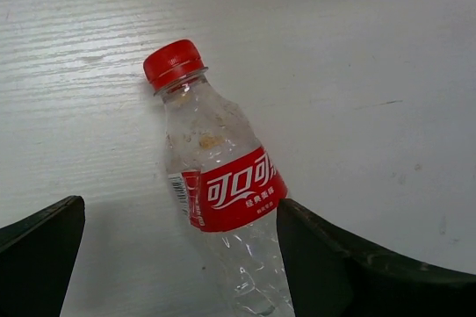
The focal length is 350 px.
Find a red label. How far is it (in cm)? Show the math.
Pixel: (234, 194)
Endpoints: (186, 208), (280, 177)
Span in the image = √((280 − 186)² + (208 − 177)²) = 99 px
Real span ≈ 5.3 cm
Depth = focal length × real span / span in the image = 350 × 5.3 / 99 = 18.7 cm
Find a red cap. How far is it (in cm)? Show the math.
Pixel: (176, 60)
Endpoints: (145, 76), (196, 50)
Span in the image = √((196 − 145)² + (76 − 50)²) = 57 px
Real span ≈ 3.1 cm
Depth = focal length × real span / span in the image = 350 × 3.1 / 57 = 19.0 cm
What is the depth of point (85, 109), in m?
0.205
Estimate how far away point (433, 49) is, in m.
0.242
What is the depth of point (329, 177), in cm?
23.7
